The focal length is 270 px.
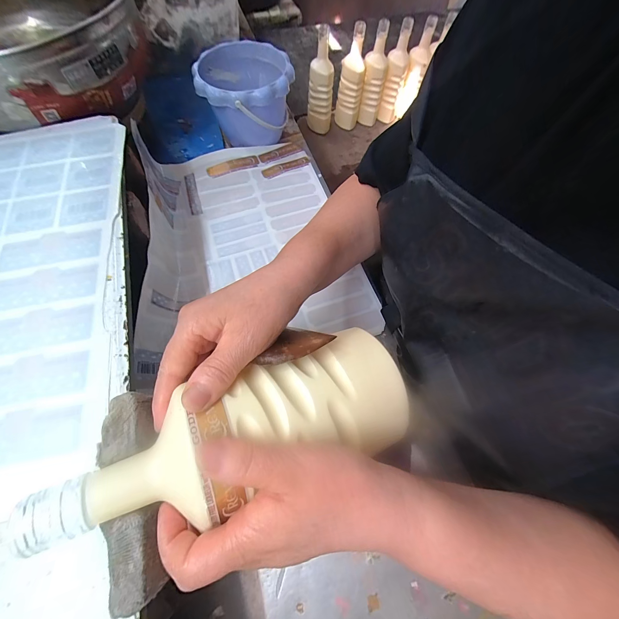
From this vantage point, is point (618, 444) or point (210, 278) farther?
point (210, 278)

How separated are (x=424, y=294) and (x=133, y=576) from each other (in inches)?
10.58

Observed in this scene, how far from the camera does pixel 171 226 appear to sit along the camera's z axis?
0.415 m

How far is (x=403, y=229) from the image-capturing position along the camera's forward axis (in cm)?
23.7

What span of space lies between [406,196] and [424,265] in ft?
0.197

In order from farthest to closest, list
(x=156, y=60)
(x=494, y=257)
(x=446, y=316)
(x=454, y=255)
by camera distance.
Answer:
1. (x=156, y=60)
2. (x=446, y=316)
3. (x=454, y=255)
4. (x=494, y=257)

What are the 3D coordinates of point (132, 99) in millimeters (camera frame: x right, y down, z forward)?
(-247, -292, 376)

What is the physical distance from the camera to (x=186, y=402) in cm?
16.5

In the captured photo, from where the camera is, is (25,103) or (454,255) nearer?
(454,255)

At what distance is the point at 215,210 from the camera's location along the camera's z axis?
1.447ft

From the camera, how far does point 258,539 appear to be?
144mm

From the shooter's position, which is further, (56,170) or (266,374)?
(56,170)

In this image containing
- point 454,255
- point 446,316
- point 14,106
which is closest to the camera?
point 454,255

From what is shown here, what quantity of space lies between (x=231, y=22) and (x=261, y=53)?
0.624 ft

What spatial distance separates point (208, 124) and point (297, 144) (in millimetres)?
173

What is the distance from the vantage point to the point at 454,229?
7.91 inches

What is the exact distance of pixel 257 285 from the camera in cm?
19.6

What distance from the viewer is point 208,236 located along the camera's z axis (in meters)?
0.425

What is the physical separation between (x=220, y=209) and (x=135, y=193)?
0.461 feet

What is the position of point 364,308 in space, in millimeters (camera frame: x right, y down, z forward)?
(78, -2, 379)

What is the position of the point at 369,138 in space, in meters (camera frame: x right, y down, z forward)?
(0.207, -0.591, 0.936)

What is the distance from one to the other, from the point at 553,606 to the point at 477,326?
0.555ft

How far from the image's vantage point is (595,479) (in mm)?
171
